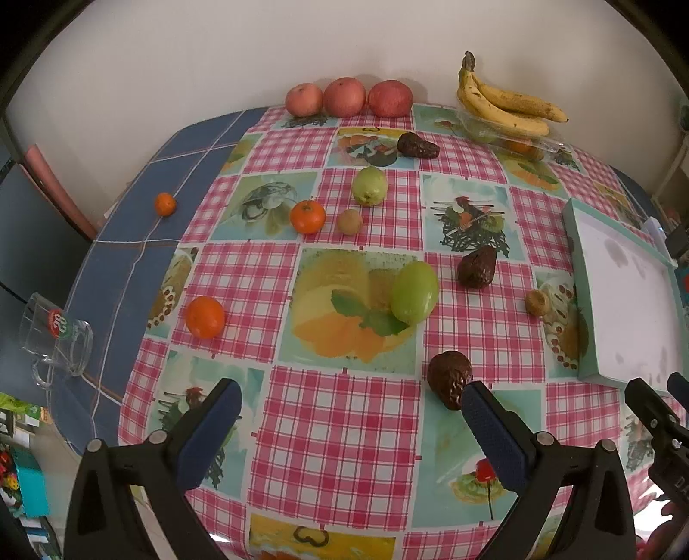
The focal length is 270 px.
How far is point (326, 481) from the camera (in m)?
0.166
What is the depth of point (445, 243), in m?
0.253
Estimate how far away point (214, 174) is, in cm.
34.2
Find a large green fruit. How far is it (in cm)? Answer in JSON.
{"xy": [414, 288], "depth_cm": 19.9}
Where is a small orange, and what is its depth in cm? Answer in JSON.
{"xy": [204, 318], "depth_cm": 20.8}
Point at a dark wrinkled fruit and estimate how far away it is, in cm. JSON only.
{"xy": [448, 376], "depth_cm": 17.5}
